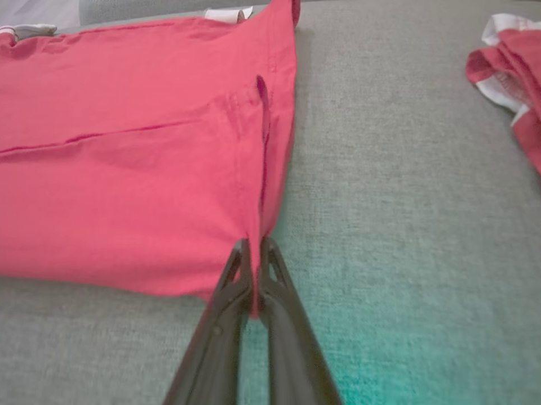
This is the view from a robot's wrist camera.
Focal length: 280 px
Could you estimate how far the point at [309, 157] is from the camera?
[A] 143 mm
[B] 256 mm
A
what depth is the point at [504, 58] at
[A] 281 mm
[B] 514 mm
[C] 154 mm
C
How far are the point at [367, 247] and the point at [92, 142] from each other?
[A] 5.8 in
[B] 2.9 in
A
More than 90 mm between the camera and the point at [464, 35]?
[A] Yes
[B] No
A
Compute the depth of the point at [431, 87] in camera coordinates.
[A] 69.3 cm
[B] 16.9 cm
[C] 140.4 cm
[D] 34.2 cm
B
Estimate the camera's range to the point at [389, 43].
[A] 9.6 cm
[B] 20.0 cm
B
